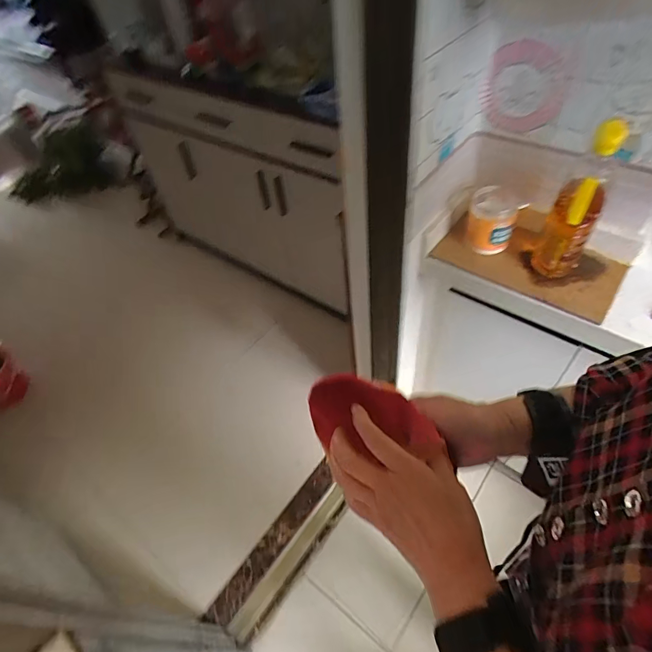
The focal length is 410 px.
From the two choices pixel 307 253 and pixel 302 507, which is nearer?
pixel 302 507

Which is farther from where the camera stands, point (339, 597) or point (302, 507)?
point (302, 507)

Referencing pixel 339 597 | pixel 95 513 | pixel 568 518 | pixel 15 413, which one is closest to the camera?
pixel 568 518

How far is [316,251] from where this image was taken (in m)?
1.654

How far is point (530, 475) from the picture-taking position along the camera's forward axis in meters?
0.362

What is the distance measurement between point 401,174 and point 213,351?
4.765 ft

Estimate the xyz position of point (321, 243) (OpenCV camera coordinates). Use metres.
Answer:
(-0.019, -0.324, 1.606)

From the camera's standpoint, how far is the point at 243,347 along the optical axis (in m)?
1.936

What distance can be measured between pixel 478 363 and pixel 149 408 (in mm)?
1562

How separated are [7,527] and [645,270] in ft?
5.510

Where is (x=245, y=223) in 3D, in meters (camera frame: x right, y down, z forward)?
(-0.300, -0.380, 1.515)

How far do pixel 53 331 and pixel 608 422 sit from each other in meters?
2.096

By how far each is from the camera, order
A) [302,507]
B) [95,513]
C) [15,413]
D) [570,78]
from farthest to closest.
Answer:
[15,413]
[95,513]
[302,507]
[570,78]

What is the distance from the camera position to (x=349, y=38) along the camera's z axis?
2.194 feet

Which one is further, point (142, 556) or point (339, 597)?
point (142, 556)

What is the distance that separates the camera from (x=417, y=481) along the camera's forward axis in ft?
1.120

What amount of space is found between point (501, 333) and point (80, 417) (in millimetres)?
1834

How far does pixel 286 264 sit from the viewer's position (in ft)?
5.662

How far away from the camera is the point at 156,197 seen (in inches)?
83.56

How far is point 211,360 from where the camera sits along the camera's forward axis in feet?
6.339

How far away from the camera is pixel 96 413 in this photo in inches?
74.89

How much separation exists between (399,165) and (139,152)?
5.545ft

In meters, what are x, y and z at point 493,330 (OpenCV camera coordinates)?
(0.411, 0.011, 1.003)
